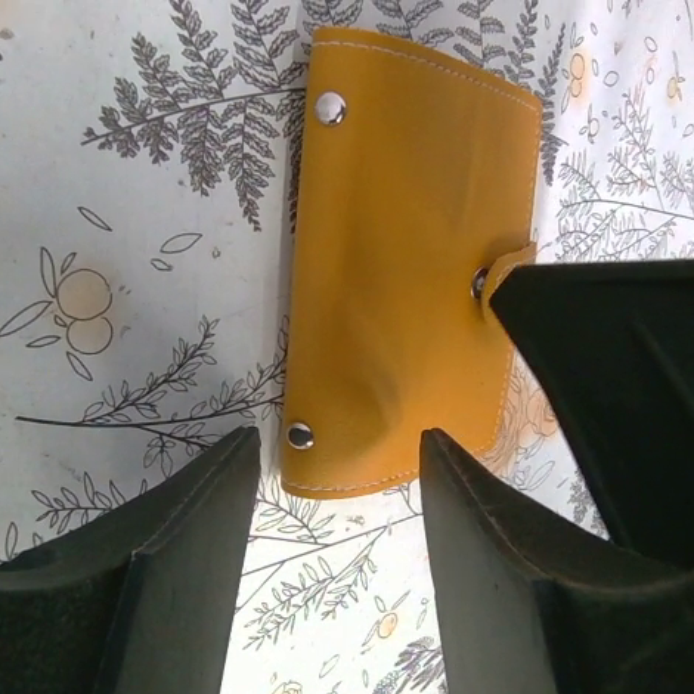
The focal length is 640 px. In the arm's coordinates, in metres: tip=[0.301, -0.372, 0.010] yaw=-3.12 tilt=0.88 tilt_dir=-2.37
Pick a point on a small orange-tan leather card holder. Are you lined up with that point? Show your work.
Small orange-tan leather card holder: pixel (423, 126)
Going straight down, the gripper lands at: (327, 436)
Error right in the picture ≈ 0.025 m
Error up in the picture ≈ 0.070 m
Picture right, in the arm's axes = (cos(yaw), sin(yaw)) = (cos(-3.12), sin(-3.12)) = (-1.000, -0.022)
Picture up, in the arm's axes = (-sin(yaw), cos(yaw)) = (0.022, -1.000)
Move = error right · picture right + error up · picture up = 0.025 · (-1.000, -0.022) + 0.070 · (0.022, -1.000) = (-0.023, -0.071) m
New position = tip + move = (0.301, -0.372) + (-0.023, -0.071) = (0.278, -0.443) m
Distance to move = √((-0.023)² + (-0.071)²) = 0.075 m
Lined up (within 0.02 m)? 0.075 ≥ 0.02, so no
